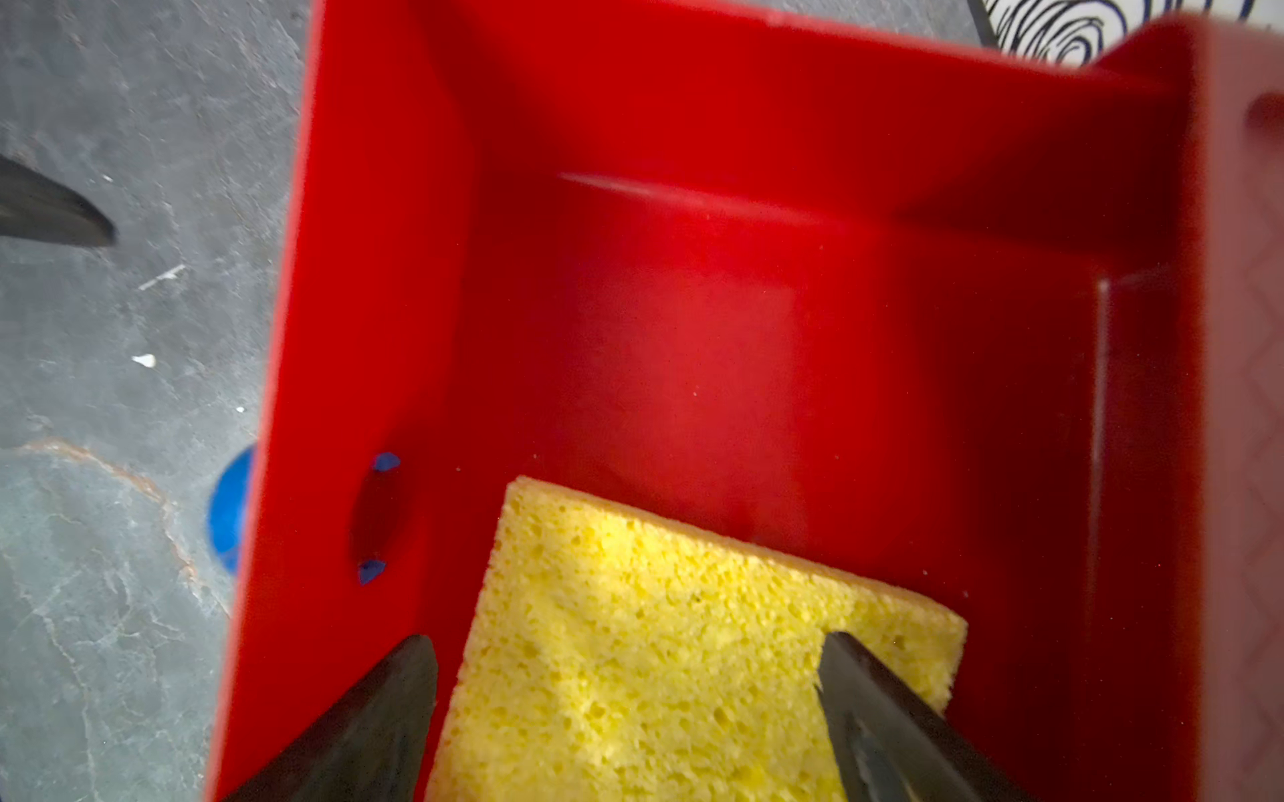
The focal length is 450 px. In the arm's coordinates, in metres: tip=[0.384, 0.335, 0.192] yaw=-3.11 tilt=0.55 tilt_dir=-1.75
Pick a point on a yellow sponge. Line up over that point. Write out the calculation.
Yellow sponge: pixel (675, 603)
Spot straight below the gripper: (618, 602)
Error right in the picture ≈ 0.016 m
Error up in the picture ≈ -0.001 m
Picture right, in the arm's axes = (cos(yaw), sin(yaw)) = (cos(-3.11), sin(-3.11)) = (-1.000, -0.032)
Picture up, in the arm's axes = (-sin(yaw), cos(yaw)) = (0.032, -1.000)
Move = error right * picture right + error up * picture up = 0.016 * (-1.000, -0.032) + (-0.001) * (0.032, -1.000) = (-0.016, 0.000) m
Goal = tip + move = (0.384, 0.335) + (-0.016, 0.000) = (0.368, 0.335) m
Length of the move = sqrt((-0.016)^2 + 0.000^2) = 0.016 m
Lined up before moving (within 0.02 m)? 0.016 < 0.02, so yes
